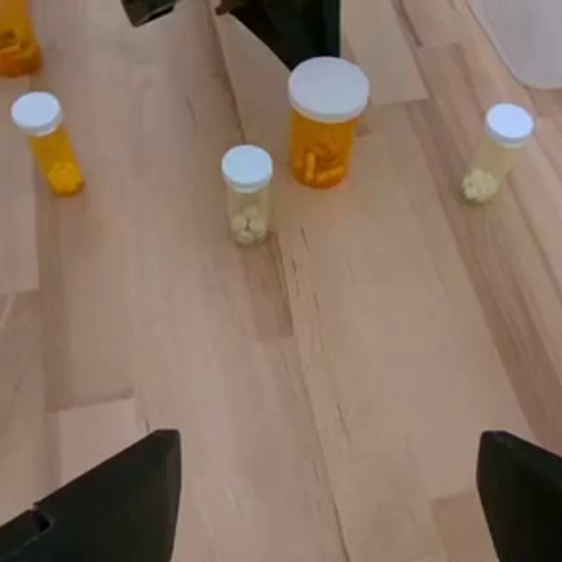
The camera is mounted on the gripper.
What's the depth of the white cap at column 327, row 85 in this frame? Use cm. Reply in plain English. The white cap at column 327, row 85 is at a depth of 35.0 cm.
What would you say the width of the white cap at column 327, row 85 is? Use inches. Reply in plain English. In reality, the white cap at column 327, row 85 is 1.7 in wide.
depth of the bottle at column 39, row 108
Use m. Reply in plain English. The depth of the bottle at column 39, row 108 is 0.339 m.
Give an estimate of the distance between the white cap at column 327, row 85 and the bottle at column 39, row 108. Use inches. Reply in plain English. The vector from the white cap at column 327, row 85 to the bottle at column 39, row 108 has a length of 6.3 in.
